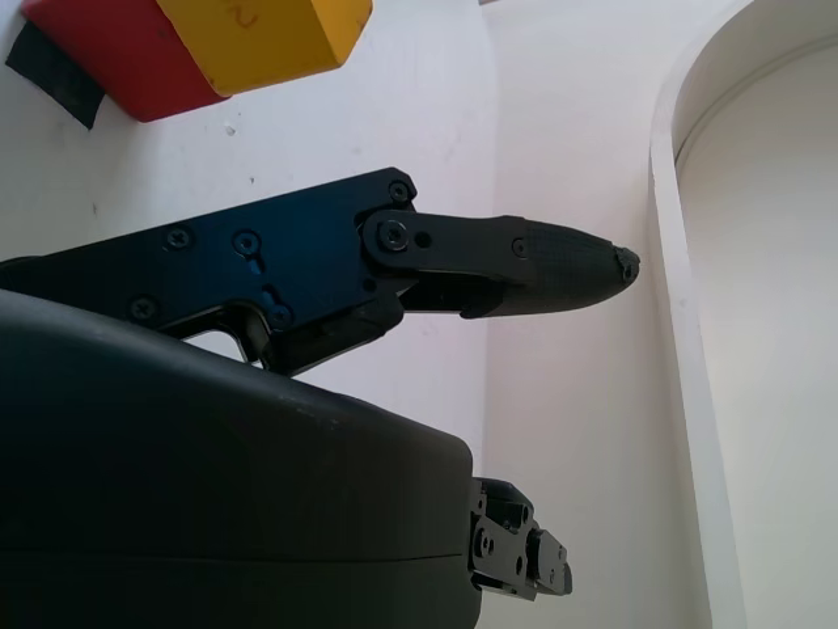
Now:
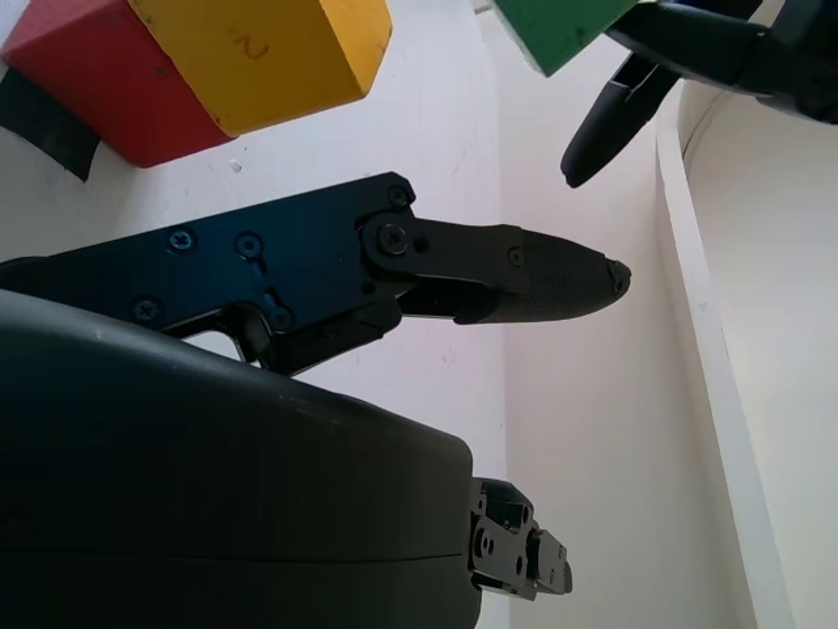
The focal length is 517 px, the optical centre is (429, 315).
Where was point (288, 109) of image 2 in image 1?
[273, 74]
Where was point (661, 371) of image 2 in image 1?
[640, 363]
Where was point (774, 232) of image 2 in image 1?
[760, 236]
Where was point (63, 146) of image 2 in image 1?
[72, 96]
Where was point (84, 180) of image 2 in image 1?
[89, 128]
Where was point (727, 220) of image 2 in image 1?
[716, 222]
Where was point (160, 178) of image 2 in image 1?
[159, 133]
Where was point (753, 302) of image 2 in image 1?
[735, 302]
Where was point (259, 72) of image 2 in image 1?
[248, 39]
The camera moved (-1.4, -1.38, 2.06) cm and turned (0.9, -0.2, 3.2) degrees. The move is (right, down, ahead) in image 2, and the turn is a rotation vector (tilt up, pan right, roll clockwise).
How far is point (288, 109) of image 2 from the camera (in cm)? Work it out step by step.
Same point in image 1: (273, 74)
Lens distortion: small
Without the rotation = (273, 74) rotated by (-0.9, 0.2, -3.2) degrees = (263, 93)
Disparity in x = 263 - 288 = -25 px
Pixels from centre = 263 - 429 = -166 px
Depth = (focal length * move right - pixels from centre * move ahead) / disparity = (517 * (-1.4) - (-166) * 2.06) / (-25) = (-723.8 - (-341.96)) / (-25) = -381.84 / (-25) = 15.3 cm
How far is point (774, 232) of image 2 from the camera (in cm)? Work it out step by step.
Same point in image 1: (760, 236)
Lens distortion: small
Without the rotation = (760, 236) rotated by (-0.9, 0.2, -3.2) degrees = (757, 226)
Disparity in x = 757 - 774 = -17 px
Pixels from centre = 757 - 429 = 328 px
Depth = (focal length * move right - pixels from centre * move ahead) / disparity = (517 * (-1.4) - 328 * 2.06) / (-17) = (-723.8 - 675.68) / (-17) = -1399.48 / (-17) = 82.3 cm
